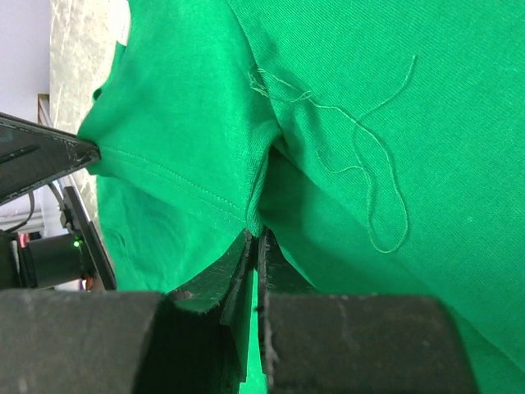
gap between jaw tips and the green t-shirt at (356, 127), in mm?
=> approximately 66 mm
